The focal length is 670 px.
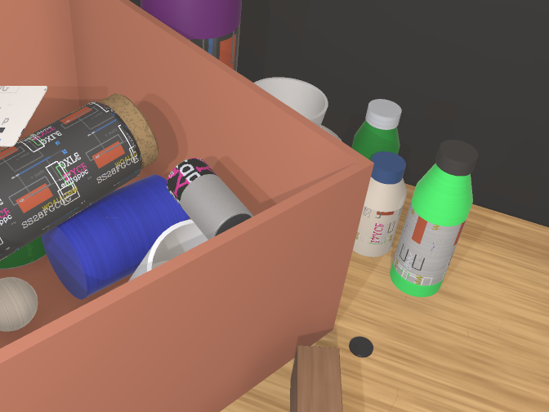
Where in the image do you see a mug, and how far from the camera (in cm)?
(111, 235), 49.8 cm

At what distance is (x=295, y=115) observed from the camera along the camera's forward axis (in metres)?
0.468

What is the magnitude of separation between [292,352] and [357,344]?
5.7cm

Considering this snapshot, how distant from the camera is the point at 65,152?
0.458 metres

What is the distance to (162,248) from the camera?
48.8 centimetres

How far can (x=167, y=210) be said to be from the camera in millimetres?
527

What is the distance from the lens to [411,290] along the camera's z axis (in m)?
0.578

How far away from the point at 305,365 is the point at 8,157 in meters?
0.243

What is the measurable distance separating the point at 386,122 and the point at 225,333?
0.257 m

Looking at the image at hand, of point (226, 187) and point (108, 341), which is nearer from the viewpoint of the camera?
point (108, 341)

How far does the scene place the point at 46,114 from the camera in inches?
27.49

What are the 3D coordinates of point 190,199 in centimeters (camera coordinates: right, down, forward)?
(-5.5, -0.4, 44.5)

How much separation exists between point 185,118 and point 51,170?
0.150 metres

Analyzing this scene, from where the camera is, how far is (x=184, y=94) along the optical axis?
0.559 m

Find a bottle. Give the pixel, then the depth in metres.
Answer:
(381, 205), 0.574 metres

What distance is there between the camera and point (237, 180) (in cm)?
55.0

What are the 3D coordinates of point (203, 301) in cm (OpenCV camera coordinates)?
(-4.0, 5.4, 38.0)

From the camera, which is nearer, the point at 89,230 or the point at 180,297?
the point at 180,297
